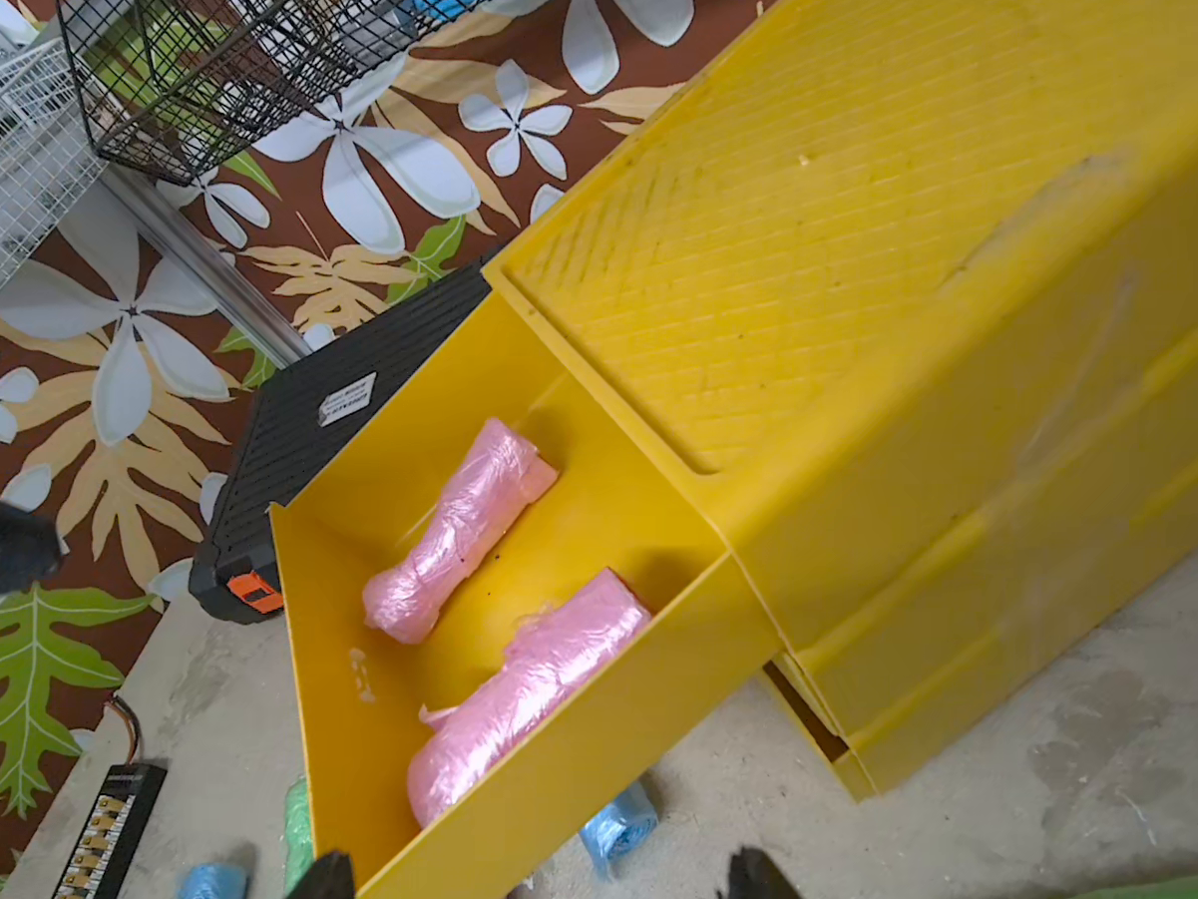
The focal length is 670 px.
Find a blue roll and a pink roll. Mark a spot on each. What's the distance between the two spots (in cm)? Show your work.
Blue roll: at (634, 813), depth ≈ 33.6 cm
Pink roll: at (502, 476), depth ≈ 28.6 cm
Difference in the image plane ≈ 16.8 cm
Depth difference = 33.6 − 28.6 = 5.0 cm
Distance = √(difference in the image plane² + depth difference²) = √(16.8² + 5.0²) = 17.5 cm
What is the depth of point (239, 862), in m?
0.500
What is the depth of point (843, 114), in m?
0.224
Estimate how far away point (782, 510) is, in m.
0.162
